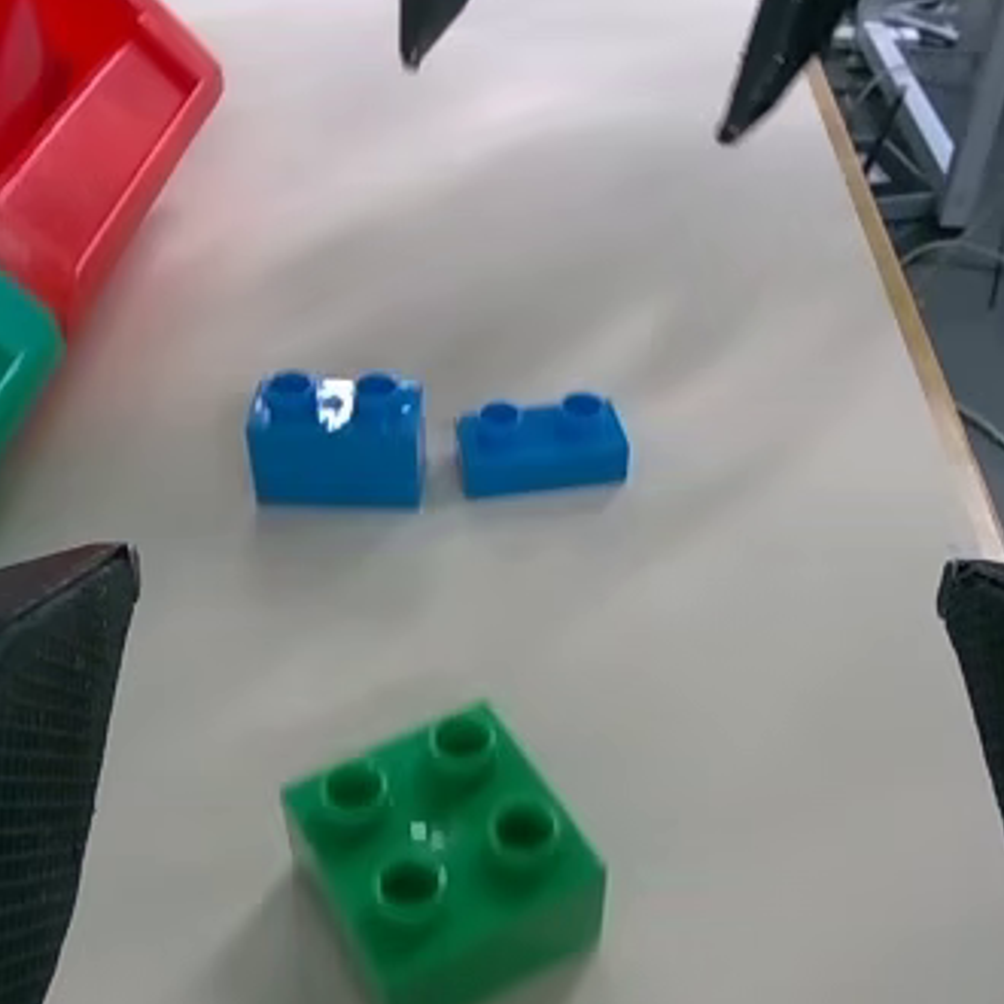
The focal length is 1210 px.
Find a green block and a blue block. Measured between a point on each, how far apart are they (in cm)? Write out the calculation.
Green block: at (451, 871), depth ≈ 15.6 cm
Blue block: at (330, 439), depth ≈ 22.9 cm
Gap in the image plane ≈ 6.5 cm
Depth gap = 22.9 − 15.6 = 7.3 cm
Distance = √(gap in the image plane² + depth gap²) = √(6.5² + 7.3²) = 9.8 cm
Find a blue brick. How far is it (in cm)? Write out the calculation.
Location: (561, 445)
Opposite edges: (462, 453), (625, 435)
Size in pixels = √((625 − 462)² + (453 − 435)²) = 164 px
Real size ≈ 3.2 cm
Distance from the camera = focal length × real size ÷ size in pixels = 1210 × 3.2 ÷ 164 = 23.6 cm
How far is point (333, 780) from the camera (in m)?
0.17
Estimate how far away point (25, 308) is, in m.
0.23
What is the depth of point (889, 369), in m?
0.27
